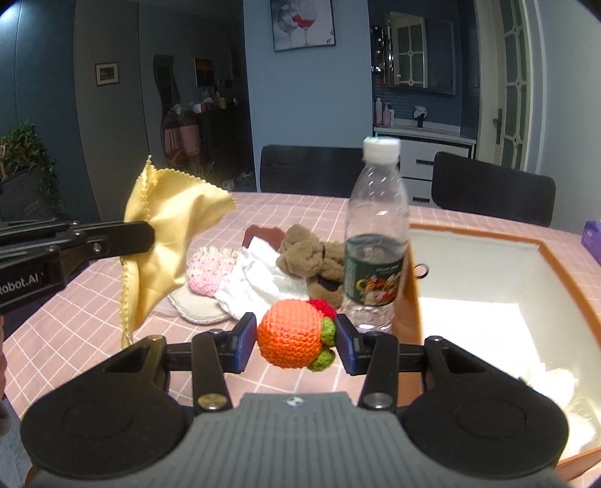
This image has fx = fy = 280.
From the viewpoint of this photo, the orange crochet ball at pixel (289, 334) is 14 cm away.
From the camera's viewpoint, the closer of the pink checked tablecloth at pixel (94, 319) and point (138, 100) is the pink checked tablecloth at pixel (94, 319).
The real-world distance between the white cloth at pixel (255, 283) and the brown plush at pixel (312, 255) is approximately 8 cm.
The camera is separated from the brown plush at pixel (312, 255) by 35 cm.
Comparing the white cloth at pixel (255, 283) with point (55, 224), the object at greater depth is the white cloth at pixel (255, 283).
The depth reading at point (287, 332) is 14 cm.
